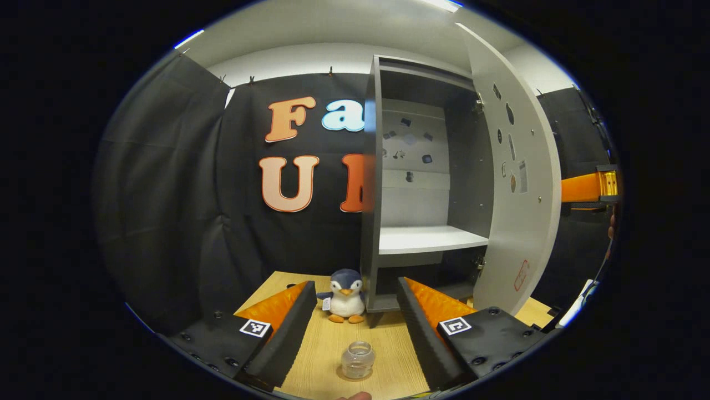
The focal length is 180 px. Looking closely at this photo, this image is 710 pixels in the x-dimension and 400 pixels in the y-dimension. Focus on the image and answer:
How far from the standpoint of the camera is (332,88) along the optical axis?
0.858m

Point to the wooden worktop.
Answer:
[383, 344]

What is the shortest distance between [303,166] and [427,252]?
0.735 metres

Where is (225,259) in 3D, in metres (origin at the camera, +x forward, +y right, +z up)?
(0.741, -0.704, -0.356)

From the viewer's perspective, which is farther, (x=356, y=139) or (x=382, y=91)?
(x=356, y=139)

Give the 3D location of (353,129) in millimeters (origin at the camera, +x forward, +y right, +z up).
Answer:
(865, 1, 436)

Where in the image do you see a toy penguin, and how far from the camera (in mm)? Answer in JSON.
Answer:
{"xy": [346, 288], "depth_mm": 465}

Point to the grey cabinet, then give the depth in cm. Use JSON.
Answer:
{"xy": [421, 184], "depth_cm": 67.1}

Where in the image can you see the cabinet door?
(518,172)

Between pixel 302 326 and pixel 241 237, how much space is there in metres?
0.973

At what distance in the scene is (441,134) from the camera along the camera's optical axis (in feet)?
2.207

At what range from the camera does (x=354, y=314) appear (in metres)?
0.508

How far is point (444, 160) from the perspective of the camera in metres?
0.681

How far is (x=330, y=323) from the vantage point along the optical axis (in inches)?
18.73

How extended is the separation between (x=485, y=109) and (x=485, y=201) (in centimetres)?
34.1

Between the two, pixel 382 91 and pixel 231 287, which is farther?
pixel 231 287

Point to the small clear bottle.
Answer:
(358, 360)

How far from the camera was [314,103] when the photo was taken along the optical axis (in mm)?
849

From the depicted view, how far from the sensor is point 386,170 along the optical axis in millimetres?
668

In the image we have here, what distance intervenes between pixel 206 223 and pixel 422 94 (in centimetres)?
120.6

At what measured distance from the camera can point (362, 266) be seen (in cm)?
61.2

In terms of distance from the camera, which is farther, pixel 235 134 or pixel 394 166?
pixel 235 134
